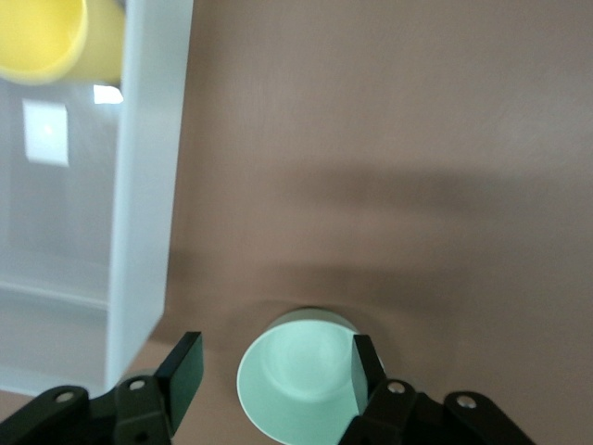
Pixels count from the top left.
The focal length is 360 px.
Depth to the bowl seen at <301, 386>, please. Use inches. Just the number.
13.2
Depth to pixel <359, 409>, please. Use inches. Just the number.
5.3
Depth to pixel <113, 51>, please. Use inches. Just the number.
9.4
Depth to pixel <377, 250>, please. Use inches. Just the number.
11.9
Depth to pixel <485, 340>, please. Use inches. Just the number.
12.4
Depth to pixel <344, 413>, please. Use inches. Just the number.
12.5
